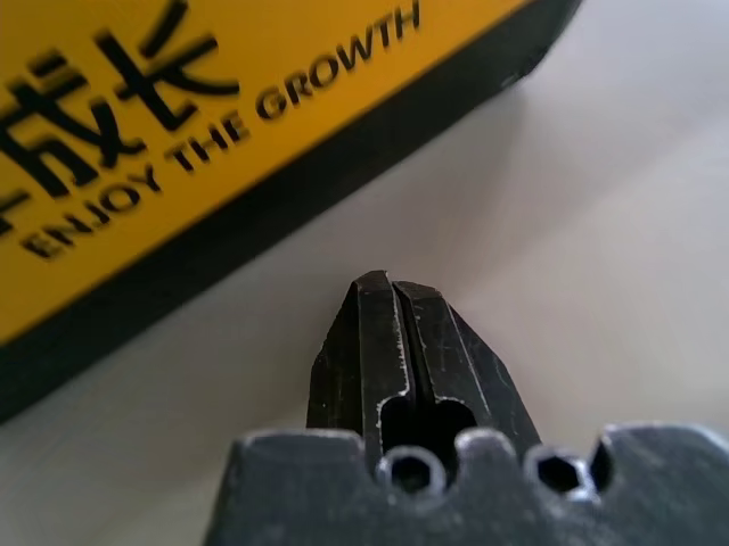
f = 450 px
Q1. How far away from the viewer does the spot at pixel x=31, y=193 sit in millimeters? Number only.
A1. 62

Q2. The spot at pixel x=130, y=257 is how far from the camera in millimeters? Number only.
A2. 79

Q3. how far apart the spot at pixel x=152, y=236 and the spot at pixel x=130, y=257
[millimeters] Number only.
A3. 6

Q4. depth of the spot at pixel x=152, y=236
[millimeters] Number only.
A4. 78

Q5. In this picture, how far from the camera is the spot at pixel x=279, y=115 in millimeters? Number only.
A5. 74

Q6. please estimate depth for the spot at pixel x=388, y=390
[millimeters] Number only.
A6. 61

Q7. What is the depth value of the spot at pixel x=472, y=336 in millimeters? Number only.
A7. 72

